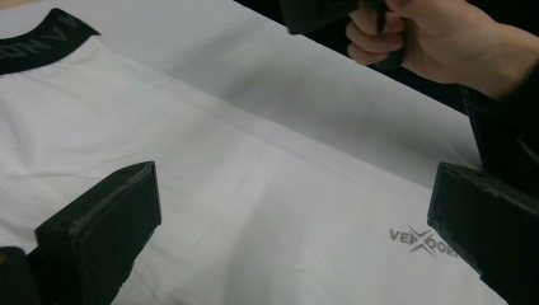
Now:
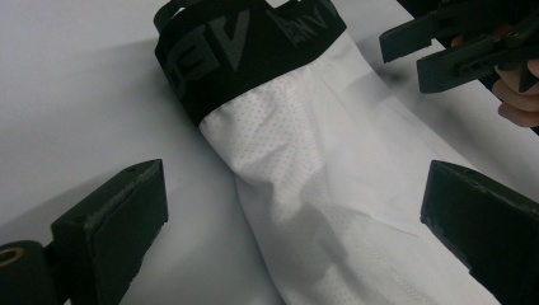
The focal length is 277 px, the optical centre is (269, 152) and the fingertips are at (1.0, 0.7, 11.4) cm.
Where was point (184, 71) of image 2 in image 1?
out of view
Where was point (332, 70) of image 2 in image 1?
[71, 72]
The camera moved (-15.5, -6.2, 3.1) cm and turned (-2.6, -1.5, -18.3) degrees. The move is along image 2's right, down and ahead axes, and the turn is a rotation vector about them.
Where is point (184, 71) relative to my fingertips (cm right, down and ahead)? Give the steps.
Match in image 1: out of view, so can't triangulate
Estimated depth ≈ 10.0 cm
Right of the camera = (x - centre x) * depth / focal length = (184 - 269) * 10.0 / 277 = -3.1 cm
Down from the camera = (y - centre y) * depth / focal length = (71 - 152) * 10.0 / 277 = -2.9 cm
From the fingertips = (right, down, depth) - fingertips = (-3.1, -2.9, 10.0) - (1.0, 0.7, 11.4) = (-4.1, -3.6, -1.4) cm
Between the fingers? no
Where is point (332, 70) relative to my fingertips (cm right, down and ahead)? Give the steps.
Match in image 1: (71, 72)
Lens distortion: small
Corrected for the turn = (71, 72) rotated by (2.6, 1.5, 18.3) degrees = (115, 2)
Parallax in x = 115 - 332 = -217 px
Pixels from centre = 115 - 269 = -154 px
Depth = (focal length * move right - pixels from centre * move ahead) / parallax = (277 * (-15.5) - (-154) * 3.1) / (-217) = (-4293.5 - (-477.4)) / (-217) = -3816.1 / (-217) = 17.6 cm
Right of the camera = (x - centre x) * depth / focal length = (332 - 269) * 17.6 / 277 = 4.0 cm
Down from the camera = (y - centre y) * depth / focal length = (70 - 152) * 17.6 / 277 = -5.2 cm
From the fingertips = (right, down, depth) - fingertips = (4.0, -5.2, 17.6) - (1.0, 0.7, 11.4) = (3.0, -5.9, 6.2) cm
Between the fingers? no
